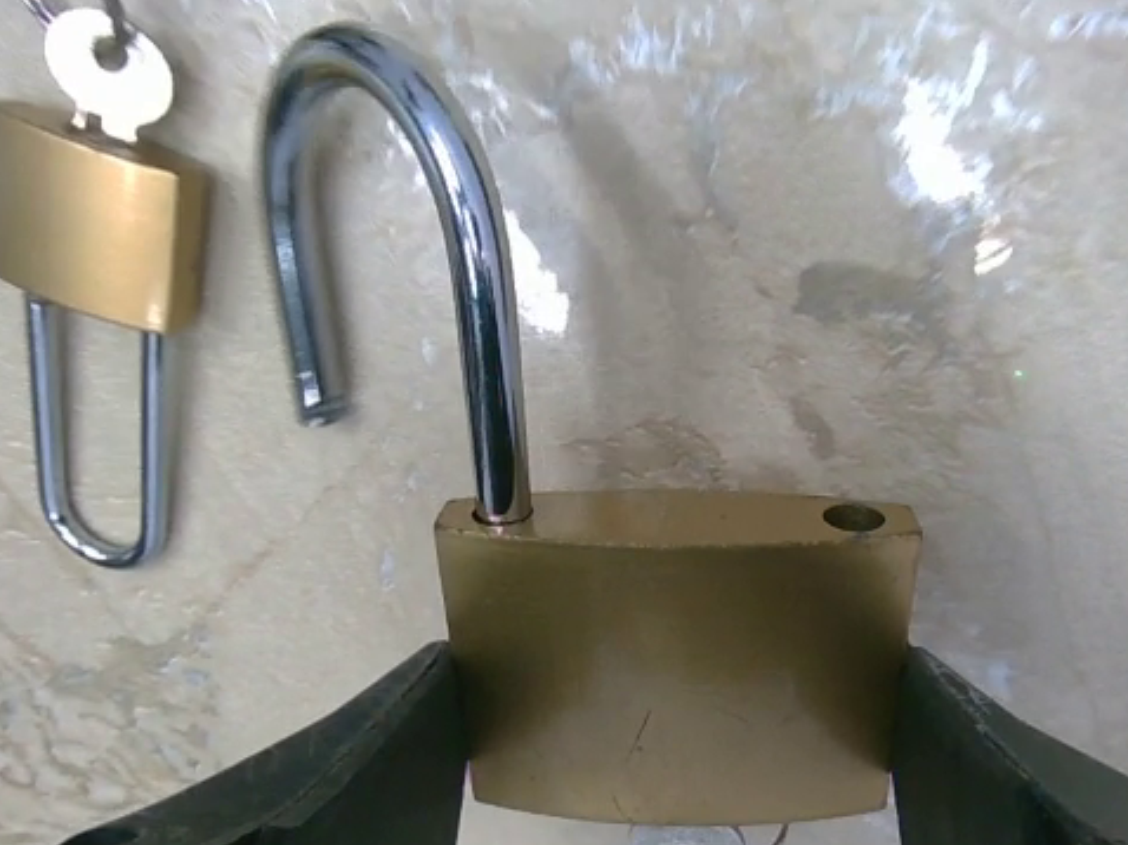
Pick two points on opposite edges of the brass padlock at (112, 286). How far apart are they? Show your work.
Actual size ≈ 2.7 cm
Edges: (21, 291), (202, 283)
Size in the image = √((202 − 21)² + (291 − 283)²) = 181 px
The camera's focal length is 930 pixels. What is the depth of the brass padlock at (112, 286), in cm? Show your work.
Depth = focal length × actual size ÷ size in the image = 930 × 2.7 ÷ 181 = 13.9 cm
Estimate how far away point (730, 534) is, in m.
0.126
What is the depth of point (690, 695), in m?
0.132
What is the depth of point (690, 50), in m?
0.131
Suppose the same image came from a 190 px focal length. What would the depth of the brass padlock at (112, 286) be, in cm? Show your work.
Depth = focal length × actual size ÷ size in the image = 190 × 2.7 ÷ 181 = 2.8 cm
